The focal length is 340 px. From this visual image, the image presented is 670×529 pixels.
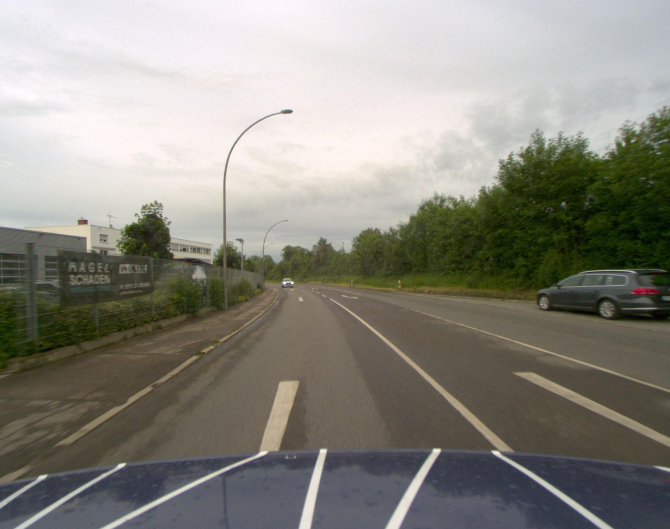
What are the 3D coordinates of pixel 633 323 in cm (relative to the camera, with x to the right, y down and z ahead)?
(889, 178, 1025)

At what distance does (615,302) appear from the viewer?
390 inches

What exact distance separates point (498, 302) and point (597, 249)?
554 cm

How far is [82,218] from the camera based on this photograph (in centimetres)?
5830

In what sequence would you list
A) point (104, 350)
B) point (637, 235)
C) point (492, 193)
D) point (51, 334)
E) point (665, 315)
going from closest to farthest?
point (51, 334)
point (104, 350)
point (665, 315)
point (637, 235)
point (492, 193)

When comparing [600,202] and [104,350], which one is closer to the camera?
[104,350]

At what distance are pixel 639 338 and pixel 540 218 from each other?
12.5 m

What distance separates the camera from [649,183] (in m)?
13.6

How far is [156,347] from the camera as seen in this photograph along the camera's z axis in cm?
794

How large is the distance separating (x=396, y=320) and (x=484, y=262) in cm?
1595

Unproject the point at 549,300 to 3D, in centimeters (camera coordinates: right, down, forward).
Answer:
(790, 134, 1259)

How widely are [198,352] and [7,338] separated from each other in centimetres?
323

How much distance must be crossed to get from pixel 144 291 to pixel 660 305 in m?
14.0

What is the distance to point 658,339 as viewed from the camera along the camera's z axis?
7.81m

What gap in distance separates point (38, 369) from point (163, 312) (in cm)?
482

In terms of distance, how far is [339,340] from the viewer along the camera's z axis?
8.92 metres

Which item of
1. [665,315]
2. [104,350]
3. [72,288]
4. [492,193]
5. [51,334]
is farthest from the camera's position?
[492,193]

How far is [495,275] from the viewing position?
2418cm

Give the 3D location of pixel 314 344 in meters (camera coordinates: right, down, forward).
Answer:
(-0.52, 2.04, 8.36)

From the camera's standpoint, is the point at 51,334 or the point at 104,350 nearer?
the point at 51,334

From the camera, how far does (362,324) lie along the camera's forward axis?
1167cm

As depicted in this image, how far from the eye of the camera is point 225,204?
17.1m

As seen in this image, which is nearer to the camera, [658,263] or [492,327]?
[492,327]
